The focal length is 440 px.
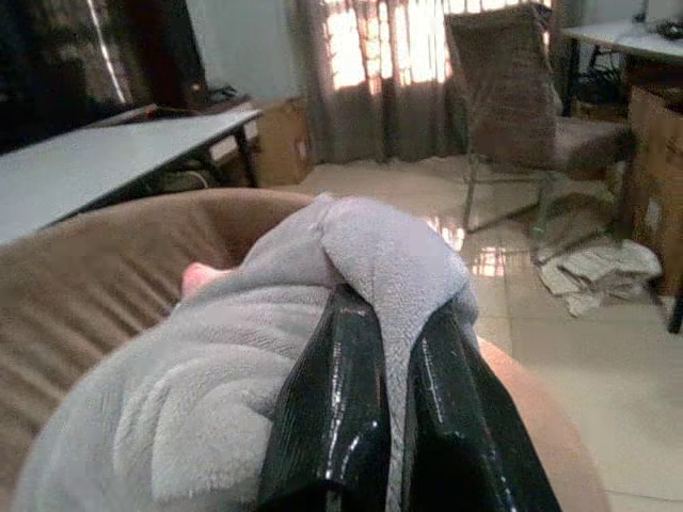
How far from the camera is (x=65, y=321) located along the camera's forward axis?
1.580ft

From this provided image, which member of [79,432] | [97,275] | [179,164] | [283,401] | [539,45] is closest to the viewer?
[283,401]

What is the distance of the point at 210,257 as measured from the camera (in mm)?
659

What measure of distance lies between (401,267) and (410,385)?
24 mm

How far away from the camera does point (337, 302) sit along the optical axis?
0.08 meters

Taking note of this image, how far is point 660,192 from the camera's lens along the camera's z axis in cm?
124.6

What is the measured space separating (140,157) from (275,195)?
1.137 ft

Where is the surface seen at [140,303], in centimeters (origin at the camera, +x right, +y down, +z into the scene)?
(-26.6, 6.0, 55.9)

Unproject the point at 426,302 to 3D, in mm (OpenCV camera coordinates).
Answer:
(14, 8, 74)

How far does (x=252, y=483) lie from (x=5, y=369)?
1.569ft

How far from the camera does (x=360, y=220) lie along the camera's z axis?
0.340 feet

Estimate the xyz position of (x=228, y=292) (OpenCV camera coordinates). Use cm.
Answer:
(-3.5, 1.1, 12.8)

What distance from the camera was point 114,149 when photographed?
0.94 meters

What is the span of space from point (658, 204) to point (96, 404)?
151.0 centimetres

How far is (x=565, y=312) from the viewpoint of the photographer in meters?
1.25

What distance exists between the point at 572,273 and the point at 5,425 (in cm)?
135.6

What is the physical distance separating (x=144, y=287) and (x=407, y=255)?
0.56 meters

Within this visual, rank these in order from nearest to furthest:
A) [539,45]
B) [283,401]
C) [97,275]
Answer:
1. [283,401]
2. [97,275]
3. [539,45]

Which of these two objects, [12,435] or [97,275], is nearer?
[12,435]

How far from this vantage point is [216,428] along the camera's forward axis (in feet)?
0.22

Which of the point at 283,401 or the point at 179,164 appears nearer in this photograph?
the point at 283,401

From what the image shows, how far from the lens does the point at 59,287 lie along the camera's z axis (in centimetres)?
49.9

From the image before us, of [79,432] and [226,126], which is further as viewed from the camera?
[226,126]
